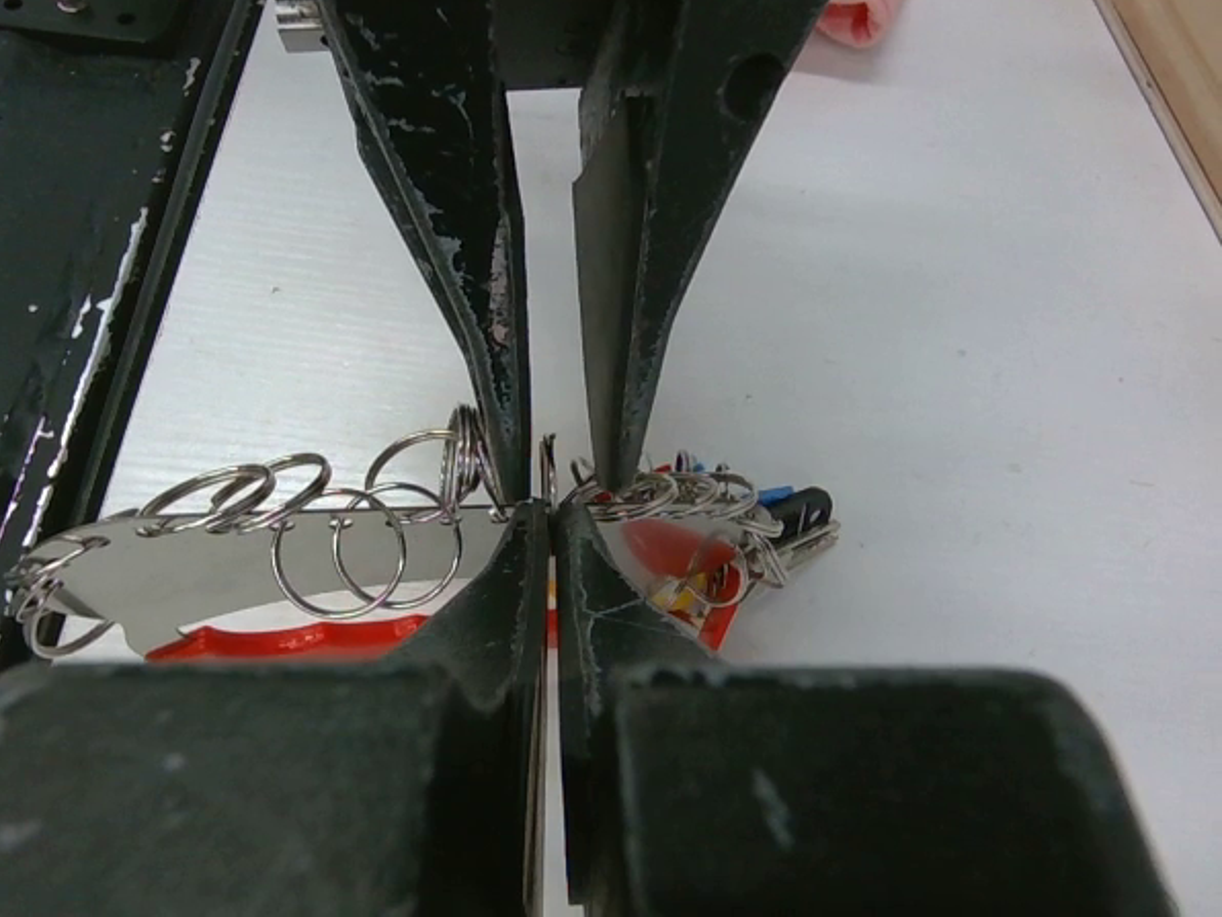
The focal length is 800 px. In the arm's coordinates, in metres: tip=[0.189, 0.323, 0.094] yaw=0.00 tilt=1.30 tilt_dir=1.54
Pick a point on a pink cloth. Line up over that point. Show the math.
Pink cloth: pixel (864, 5)
Going straight down, the gripper lands at: (524, 607)
Error right in the image ≈ 0.130 m
Error up in the image ≈ 0.234 m
Image right, in the arm's axes = (cos(yaw), sin(yaw)) = (cos(0.00), sin(0.00)) = (1.000, 0.000)
Image up, in the arm's axes = (-sin(yaw), cos(yaw)) = (0.000, 1.000)
Move = error right * image right + error up * image up = 0.130 * (1.000, 0.000) + 0.234 * (0.000, 1.000) = (0.130, 0.234) m
New position = tip + move = (0.189, 0.323) + (0.130, 0.234) = (0.319, 0.557) m
Distance to move = sqrt(0.130^2 + 0.234^2) = 0.268 m
Lined up to begin with (within 0.02 m)? 0.268 >= 0.02, so no
